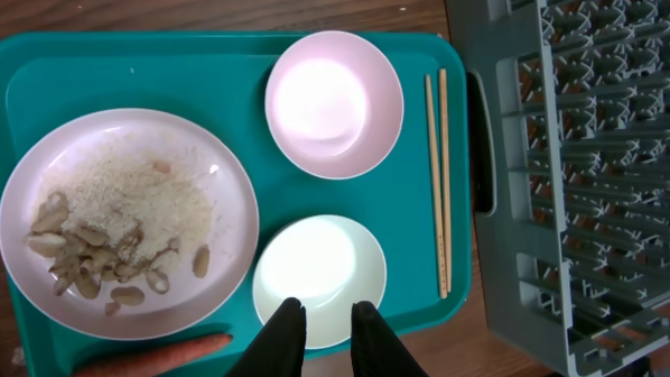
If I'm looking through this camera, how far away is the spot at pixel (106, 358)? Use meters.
0.298 m.

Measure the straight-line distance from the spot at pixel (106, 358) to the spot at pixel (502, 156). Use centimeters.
40.0 cm.

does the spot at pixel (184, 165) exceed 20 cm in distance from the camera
Yes.

